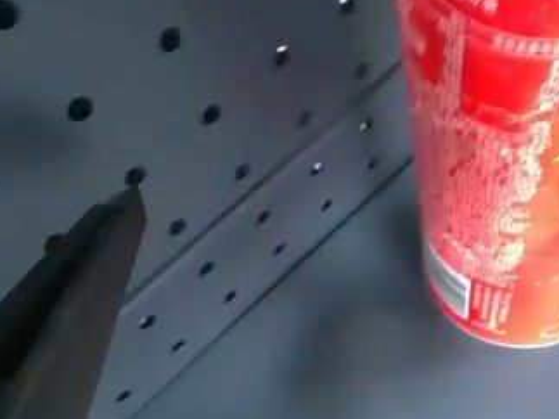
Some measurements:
- what is distance of the spot at (172, 310) to the camera
- 0.179 metres.
- Less than 0.38 metres from the camera: is that where the spot at (184, 258) is?
- Yes.
- does the camera sit more than 0.17 metres from the spot at (75, 63)
- No.
- How far off is the spot at (163, 286) from whoever took this picture?
- 0.169 metres.
- What's the range from the camera to the spot at (168, 324)?
- 0.182 metres.
- the depth at the spot at (315, 161)?
- 0.184 metres.
- How far is the spot at (281, 217) from me, looking through this camera?
- 0.190 metres.
